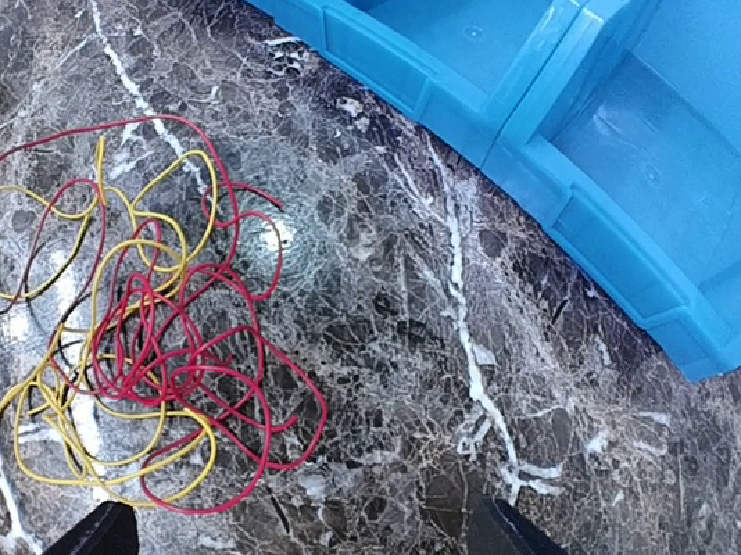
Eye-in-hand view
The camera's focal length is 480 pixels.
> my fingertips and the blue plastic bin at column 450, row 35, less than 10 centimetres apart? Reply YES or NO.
NO
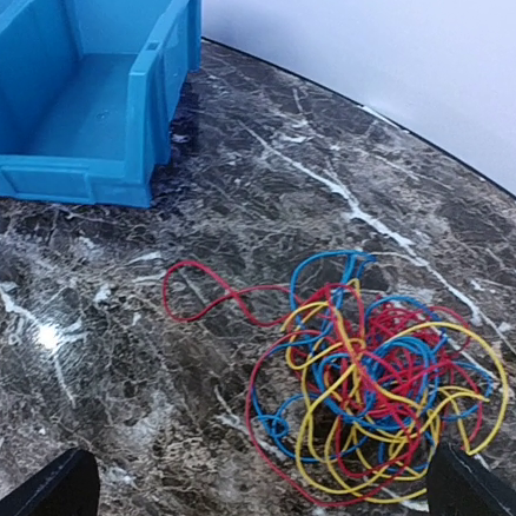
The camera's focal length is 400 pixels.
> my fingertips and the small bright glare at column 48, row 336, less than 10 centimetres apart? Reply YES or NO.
NO
